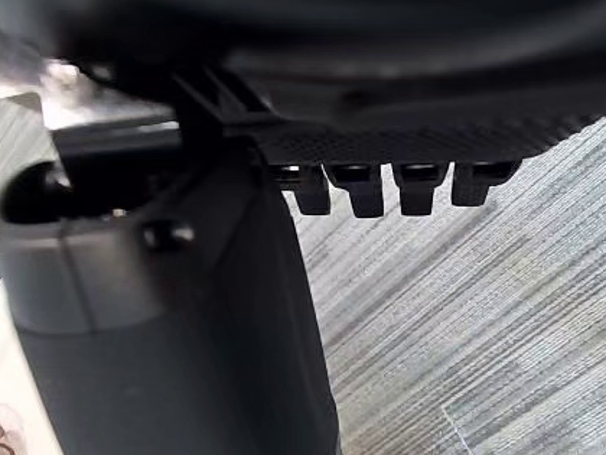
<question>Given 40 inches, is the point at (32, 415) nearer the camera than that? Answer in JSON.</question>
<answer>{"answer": true}</answer>
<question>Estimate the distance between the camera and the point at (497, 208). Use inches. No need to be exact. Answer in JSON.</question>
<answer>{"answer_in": 25}</answer>
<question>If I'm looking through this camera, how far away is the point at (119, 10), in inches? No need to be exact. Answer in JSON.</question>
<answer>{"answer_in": 2}</answer>
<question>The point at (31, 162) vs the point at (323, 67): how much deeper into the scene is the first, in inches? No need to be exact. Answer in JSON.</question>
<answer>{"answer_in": 56}</answer>
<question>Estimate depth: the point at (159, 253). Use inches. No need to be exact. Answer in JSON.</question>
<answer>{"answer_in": 2}</answer>
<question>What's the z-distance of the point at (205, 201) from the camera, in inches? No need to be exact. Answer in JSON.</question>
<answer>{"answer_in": 2}</answer>
